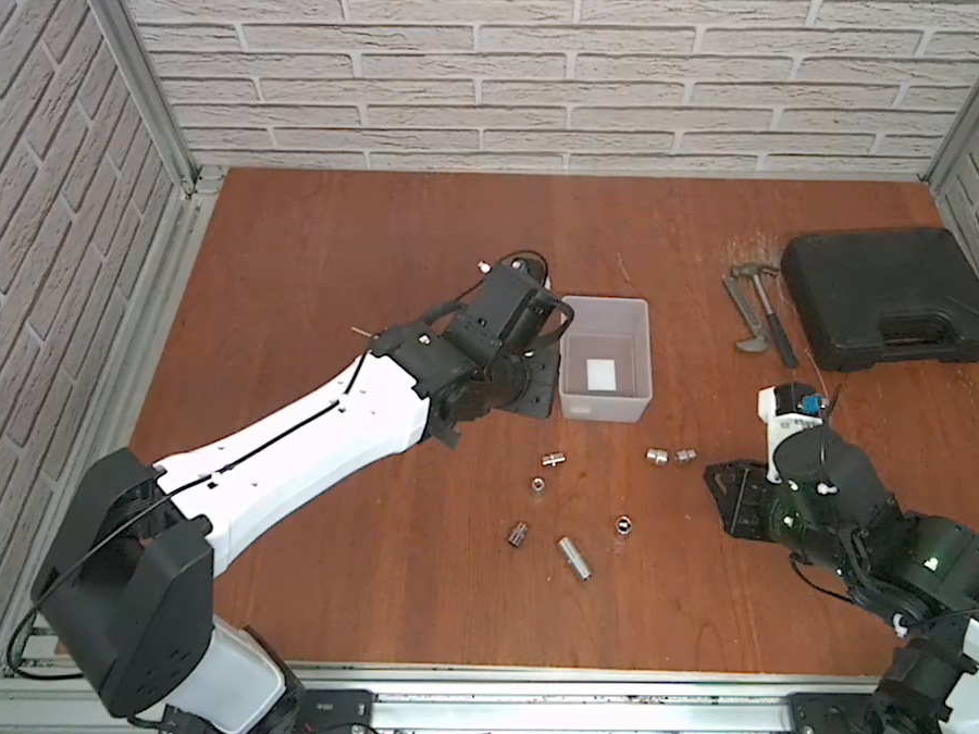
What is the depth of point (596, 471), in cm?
92.9
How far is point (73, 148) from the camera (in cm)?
96.3
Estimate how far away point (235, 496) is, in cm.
45.8
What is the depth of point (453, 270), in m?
1.111
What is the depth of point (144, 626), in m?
0.420
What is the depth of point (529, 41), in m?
1.086
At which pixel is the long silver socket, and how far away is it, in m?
(569, 550), 0.860 m
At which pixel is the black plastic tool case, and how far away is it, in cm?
(868, 298), 101.5 cm
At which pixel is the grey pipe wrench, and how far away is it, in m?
(739, 284), 1.100 m
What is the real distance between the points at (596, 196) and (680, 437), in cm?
41.4
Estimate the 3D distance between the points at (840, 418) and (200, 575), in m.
0.794
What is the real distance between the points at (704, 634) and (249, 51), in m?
0.929
